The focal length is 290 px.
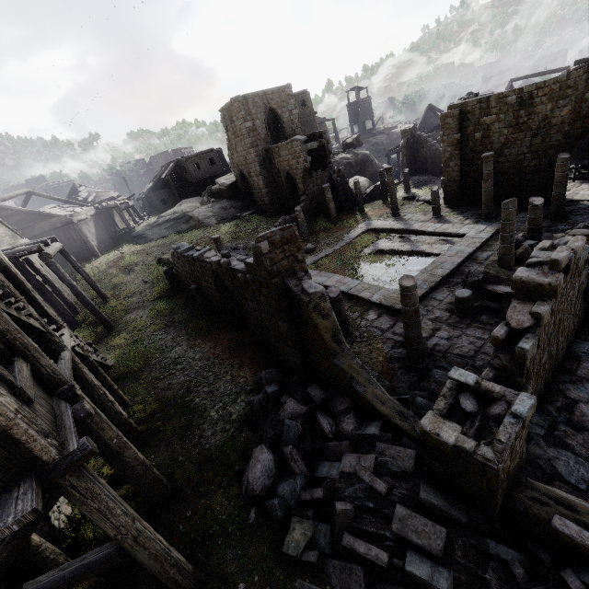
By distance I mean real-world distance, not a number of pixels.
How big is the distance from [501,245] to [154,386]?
15798mm

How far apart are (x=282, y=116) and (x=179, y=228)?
15.2m

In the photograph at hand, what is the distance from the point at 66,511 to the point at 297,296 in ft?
27.3

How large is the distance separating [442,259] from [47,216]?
3144 centimetres

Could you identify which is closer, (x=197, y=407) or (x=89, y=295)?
(x=197, y=407)

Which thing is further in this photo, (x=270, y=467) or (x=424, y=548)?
(x=270, y=467)

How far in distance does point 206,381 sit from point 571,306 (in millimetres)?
11945

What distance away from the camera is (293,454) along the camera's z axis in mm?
7391

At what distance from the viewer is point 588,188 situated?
18.7 meters

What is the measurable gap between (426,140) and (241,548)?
36823 millimetres

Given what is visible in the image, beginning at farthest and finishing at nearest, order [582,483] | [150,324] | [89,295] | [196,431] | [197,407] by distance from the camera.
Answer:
[89,295] > [150,324] > [197,407] > [196,431] > [582,483]

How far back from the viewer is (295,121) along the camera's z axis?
2889 centimetres

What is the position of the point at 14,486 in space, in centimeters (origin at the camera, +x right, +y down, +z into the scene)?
(-376, 258, 396)

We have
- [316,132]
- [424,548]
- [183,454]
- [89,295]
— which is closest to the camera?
[424,548]

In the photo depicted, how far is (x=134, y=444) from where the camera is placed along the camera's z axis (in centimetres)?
927

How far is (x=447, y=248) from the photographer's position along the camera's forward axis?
17.6 meters

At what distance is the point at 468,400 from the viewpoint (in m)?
5.62

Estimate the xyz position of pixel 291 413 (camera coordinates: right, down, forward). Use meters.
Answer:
(-0.09, 3.46, 8.54)

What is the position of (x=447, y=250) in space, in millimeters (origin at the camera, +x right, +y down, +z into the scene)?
(8341, -2380, 16031)

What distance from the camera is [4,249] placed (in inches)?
632

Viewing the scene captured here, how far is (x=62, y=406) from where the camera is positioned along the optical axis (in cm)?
529

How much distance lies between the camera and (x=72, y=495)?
439 centimetres

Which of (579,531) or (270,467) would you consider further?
(270,467)
